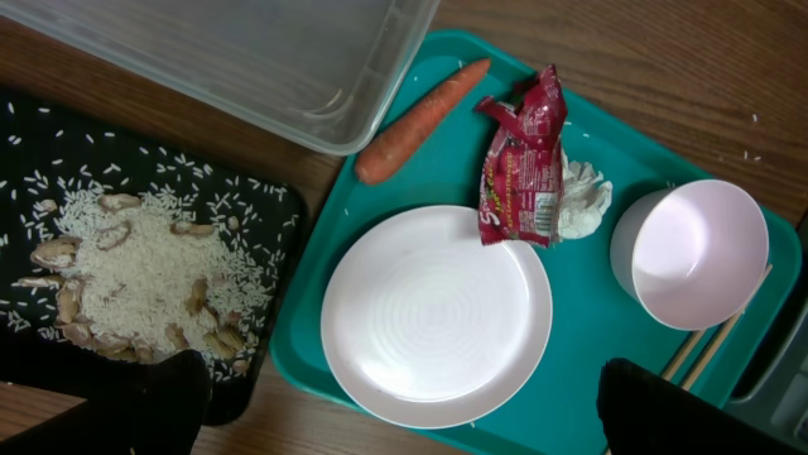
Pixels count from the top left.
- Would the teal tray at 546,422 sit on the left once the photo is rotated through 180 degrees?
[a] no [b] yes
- [b]
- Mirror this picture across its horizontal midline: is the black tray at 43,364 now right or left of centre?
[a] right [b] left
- [b]
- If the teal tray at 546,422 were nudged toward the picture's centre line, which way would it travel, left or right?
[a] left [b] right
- [a]
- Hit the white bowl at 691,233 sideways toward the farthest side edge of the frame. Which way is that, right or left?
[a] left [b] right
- [a]
